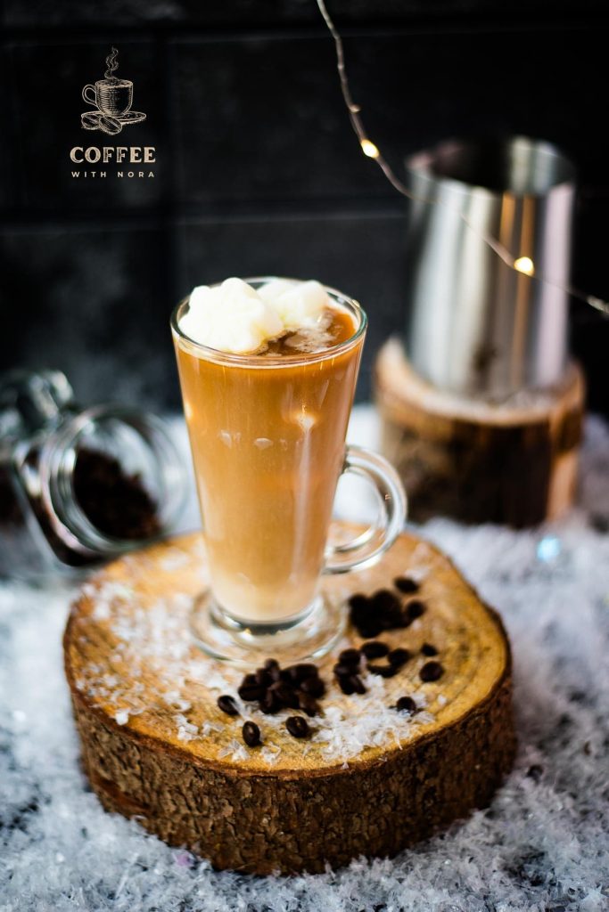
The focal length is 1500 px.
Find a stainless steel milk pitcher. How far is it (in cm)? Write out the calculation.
Pixel: (473, 280)
Endpoints: (485, 397), (492, 142)
Apparent span = sqrt((492 - 485)^2 + (397 - 142)^2) = 255 px
True span: about 12.6 cm
Depth = focal length * true span / apparent span = 1500 * 12.6 / 255 = 74.1 cm
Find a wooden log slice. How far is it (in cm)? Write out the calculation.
Pixel: (287, 776)
Endpoints: (75, 707), (513, 736)
Apparent span = sqrt((513 - 75)^2 + (736 - 707)^2) = 439 px
True span: about 16.6 cm
Depth = focal length * true span / apparent span = 1500 * 16.6 / 439 = 56.7 cm
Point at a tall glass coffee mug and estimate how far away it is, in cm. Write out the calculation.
Pixel: (275, 492)
Endpoints: (267, 278), (281, 658)
Apparent span = sqrt((281 - 267)^2 + (658 - 278)^2) = 380 px
True span: about 14.7 cm
Depth = focal length * true span / apparent span = 1500 * 14.7 / 380 = 58.0 cm
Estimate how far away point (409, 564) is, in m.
0.645
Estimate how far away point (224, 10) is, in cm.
78.9
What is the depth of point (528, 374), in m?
0.753
